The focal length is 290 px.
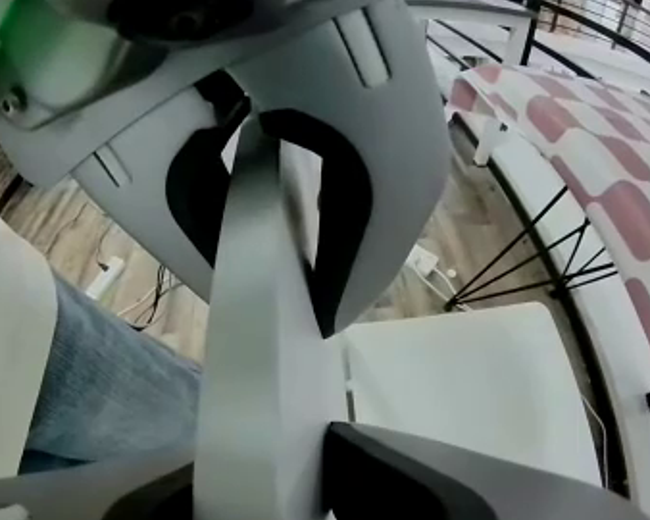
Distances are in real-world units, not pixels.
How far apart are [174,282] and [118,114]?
1169 mm

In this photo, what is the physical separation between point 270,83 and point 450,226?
3.932 ft

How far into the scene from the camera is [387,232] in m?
0.098

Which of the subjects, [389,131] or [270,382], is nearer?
[270,382]

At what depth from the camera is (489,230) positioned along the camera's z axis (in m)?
1.118

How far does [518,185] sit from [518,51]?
1.803 feet

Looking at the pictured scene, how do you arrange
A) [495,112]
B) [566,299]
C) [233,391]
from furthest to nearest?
[566,299]
[495,112]
[233,391]

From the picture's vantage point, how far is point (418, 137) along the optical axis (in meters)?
0.076

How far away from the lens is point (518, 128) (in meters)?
0.369

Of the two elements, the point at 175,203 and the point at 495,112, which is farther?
the point at 495,112

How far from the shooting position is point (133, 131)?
2.84 inches

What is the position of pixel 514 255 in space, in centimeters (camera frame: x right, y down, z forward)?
(73.8, -2.6, 104.0)

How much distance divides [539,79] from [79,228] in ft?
6.514

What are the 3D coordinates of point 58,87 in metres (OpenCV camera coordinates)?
(-0.061, -0.042, 0.047)

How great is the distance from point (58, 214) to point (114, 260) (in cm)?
84.8

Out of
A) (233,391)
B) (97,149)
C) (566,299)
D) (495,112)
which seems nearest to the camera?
(233,391)

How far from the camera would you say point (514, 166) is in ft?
3.970

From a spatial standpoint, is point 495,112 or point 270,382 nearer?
point 270,382

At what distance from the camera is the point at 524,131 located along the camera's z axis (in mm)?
357

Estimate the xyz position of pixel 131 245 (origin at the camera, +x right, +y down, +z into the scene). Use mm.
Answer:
(-923, -80, 1225)

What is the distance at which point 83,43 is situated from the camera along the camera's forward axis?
0.144 feet

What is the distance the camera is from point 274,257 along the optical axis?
0.218 ft

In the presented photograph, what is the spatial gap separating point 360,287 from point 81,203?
6.866 feet
